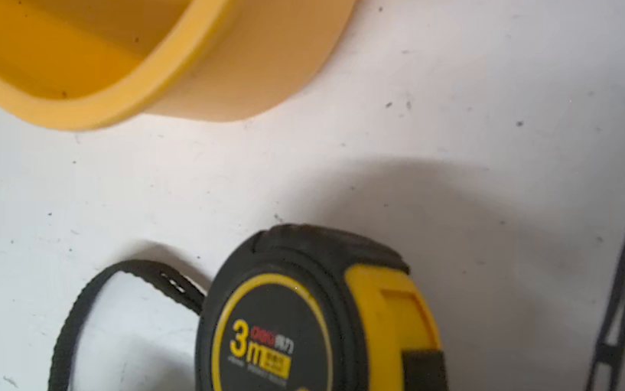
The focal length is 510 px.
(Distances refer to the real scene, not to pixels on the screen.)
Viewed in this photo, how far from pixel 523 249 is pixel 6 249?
7.93 inches

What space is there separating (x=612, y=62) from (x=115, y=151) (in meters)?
0.150

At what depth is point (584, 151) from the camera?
0.395ft

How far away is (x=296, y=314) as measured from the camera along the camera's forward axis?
4.37 inches

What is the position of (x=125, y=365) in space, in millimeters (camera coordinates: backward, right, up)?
(-180, -69, -58)

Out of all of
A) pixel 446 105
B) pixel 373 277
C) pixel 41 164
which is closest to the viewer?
pixel 373 277

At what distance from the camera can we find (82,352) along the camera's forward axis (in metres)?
0.190

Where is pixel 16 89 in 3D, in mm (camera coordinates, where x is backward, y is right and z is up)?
(-108, -64, 21)

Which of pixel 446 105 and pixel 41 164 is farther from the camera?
pixel 41 164

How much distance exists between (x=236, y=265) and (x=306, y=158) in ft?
0.128

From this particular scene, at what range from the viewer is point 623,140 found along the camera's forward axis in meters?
0.117

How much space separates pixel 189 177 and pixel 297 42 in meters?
0.067

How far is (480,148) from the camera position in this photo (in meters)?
0.129

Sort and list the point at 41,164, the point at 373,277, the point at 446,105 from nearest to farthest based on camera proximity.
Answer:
the point at 373,277
the point at 446,105
the point at 41,164

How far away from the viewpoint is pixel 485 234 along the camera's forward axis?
5.05 inches

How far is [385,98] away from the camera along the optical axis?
0.139 meters

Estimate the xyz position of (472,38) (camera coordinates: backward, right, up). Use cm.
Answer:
(-13.1, 3.8, 3.4)

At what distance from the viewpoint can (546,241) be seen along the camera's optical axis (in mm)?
123

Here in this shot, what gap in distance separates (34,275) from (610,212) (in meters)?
0.200

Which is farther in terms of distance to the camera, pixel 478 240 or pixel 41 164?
pixel 41 164

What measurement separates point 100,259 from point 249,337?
9.5 cm

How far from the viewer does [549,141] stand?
12.3 centimetres

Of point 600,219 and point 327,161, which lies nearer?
point 600,219
